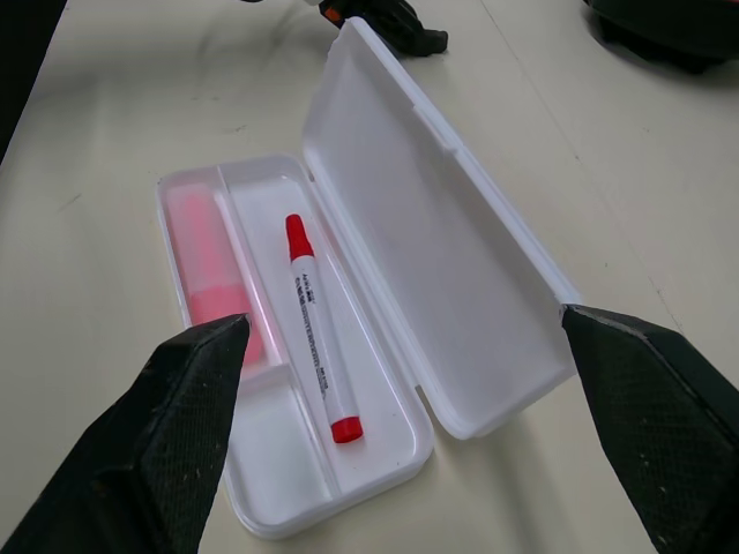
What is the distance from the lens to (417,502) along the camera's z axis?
0.627 feet

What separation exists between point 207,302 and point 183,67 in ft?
0.70

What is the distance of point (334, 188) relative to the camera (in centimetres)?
27.5

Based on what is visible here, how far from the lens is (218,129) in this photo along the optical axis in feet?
0.99

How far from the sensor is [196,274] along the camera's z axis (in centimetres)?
22.6

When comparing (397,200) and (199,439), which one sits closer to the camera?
(199,439)

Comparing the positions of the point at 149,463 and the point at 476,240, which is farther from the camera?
the point at 476,240

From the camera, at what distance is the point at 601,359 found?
8.6 centimetres

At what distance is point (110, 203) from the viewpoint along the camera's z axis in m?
0.26

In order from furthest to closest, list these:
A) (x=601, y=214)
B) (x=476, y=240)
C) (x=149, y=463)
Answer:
(x=601, y=214) > (x=476, y=240) > (x=149, y=463)

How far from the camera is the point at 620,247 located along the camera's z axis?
0.978ft

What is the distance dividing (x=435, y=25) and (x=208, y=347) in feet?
1.41

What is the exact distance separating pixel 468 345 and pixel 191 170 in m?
0.19

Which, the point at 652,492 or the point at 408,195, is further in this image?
the point at 408,195

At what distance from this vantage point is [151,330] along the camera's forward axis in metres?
0.22

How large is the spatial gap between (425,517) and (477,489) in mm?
27

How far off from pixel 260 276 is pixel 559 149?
0.818 feet

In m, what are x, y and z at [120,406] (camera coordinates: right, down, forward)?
(-0.035, 0.019, 0.065)

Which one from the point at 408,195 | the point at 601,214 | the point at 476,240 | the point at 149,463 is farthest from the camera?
the point at 601,214

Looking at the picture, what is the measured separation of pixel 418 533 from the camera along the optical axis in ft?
0.60

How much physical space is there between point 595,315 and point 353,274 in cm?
16.6

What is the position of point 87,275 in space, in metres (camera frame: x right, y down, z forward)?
(-0.140, -0.001, 0.229)

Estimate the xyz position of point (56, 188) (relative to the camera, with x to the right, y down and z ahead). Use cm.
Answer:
(-17.5, -5.0, 25.7)
